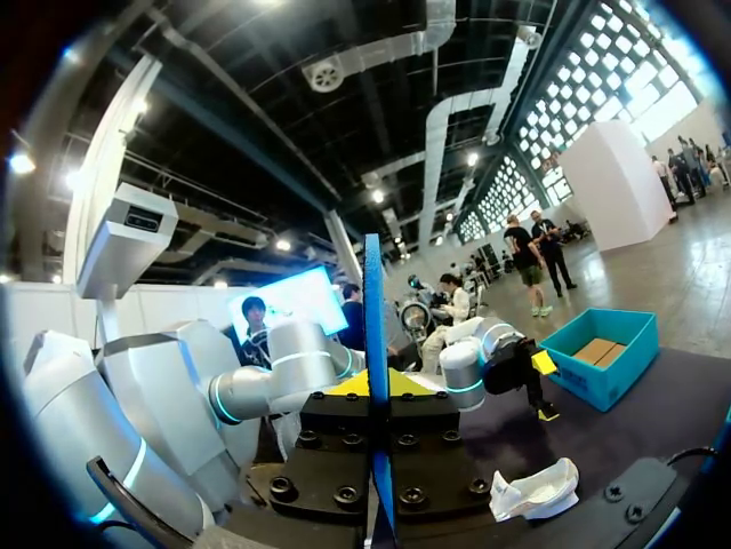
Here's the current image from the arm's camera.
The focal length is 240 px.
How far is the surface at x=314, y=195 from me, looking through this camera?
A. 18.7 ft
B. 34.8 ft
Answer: A. 18.7 ft
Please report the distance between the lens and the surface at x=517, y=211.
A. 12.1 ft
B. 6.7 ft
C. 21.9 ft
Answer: C. 21.9 ft
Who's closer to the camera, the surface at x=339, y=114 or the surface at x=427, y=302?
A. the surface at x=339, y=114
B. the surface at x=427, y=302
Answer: B. the surface at x=427, y=302
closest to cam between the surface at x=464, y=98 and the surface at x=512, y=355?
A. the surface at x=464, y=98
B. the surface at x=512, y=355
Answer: B. the surface at x=512, y=355
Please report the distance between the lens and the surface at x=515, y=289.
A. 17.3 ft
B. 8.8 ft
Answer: A. 17.3 ft
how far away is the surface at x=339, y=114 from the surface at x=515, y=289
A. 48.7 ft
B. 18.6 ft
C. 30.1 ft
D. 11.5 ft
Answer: B. 18.6 ft
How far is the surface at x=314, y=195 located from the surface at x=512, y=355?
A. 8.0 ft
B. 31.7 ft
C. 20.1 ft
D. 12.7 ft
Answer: C. 20.1 ft
